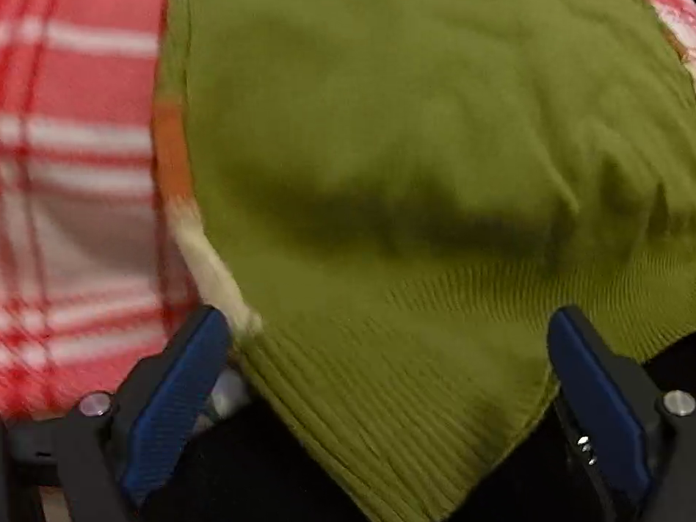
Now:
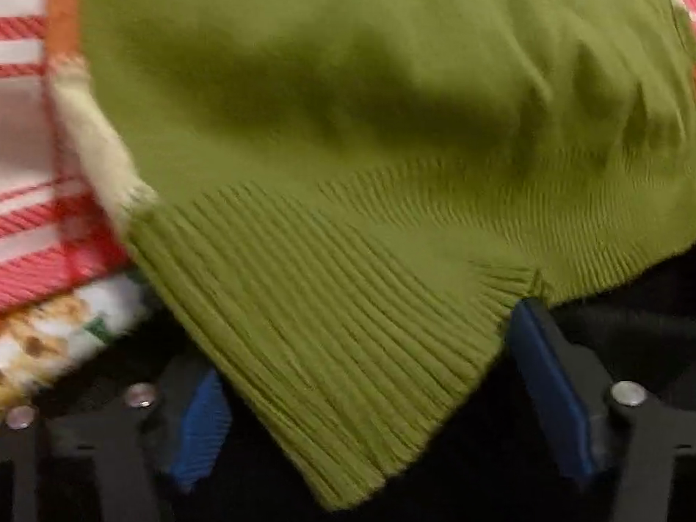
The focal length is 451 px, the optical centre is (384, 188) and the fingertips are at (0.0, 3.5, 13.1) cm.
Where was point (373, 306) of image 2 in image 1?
[427, 395]
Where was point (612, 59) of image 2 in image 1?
[636, 165]
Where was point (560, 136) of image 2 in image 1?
[587, 240]
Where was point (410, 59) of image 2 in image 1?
[458, 187]
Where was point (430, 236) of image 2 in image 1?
[475, 333]
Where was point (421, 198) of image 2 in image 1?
[467, 299]
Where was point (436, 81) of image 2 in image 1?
[479, 205]
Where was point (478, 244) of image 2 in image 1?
[515, 337]
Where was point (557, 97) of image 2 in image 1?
[584, 208]
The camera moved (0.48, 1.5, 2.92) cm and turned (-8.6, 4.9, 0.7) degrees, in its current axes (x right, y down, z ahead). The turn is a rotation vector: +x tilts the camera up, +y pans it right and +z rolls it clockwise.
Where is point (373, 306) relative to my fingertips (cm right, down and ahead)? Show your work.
Match in image 1: (427, 395)
Lens distortion: too large to triangulate
Depth ≈ 9.9 cm
Right of the camera = (x − centre x) × depth / focal length = (373 − 384) × 9.9 / 451 = -0.2 cm
Down from the camera = (y − centre y) × depth / focal length = (306 − 188) × 9.9 / 451 = 2.6 cm
Offset = (right, down, depth) − fingertips = (-0.2, 2.6, 9.9) − (0.0, 3.5, 13.1) = (-0.2, -0.9, -3.2) cm
Would the fingertips close on that exact spot? maybe
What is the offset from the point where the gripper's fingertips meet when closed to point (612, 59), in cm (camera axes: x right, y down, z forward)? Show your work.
Match in image 1: (636, 165)
Lens distortion: too large to triangulate
Depth ≈ 19.7 cm
Right of the camera ≈ 11.4 cm
Down from the camera ≈ -6.4 cm
Offset = (right, down, depth) − fingertips = (11.4, -6.4, 19.7) − (0.0, 3.5, 13.1) = (11.4, -9.9, 6.6) cm
Would the fingertips close on that exact spot? no
